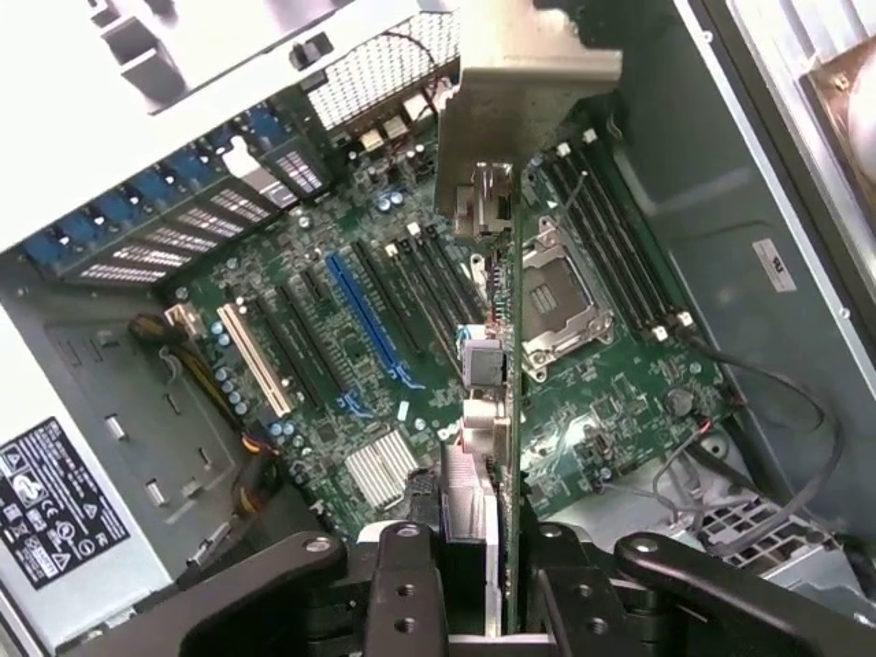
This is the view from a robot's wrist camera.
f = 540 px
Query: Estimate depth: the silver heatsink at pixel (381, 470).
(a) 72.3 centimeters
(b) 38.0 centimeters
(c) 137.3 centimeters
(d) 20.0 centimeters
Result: (b)
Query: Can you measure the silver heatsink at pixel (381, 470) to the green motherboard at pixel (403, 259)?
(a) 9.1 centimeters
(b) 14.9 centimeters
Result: (b)
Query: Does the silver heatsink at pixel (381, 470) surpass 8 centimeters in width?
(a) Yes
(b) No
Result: (b)
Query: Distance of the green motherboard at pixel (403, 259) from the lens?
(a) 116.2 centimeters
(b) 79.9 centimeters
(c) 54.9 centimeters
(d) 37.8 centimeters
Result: (d)
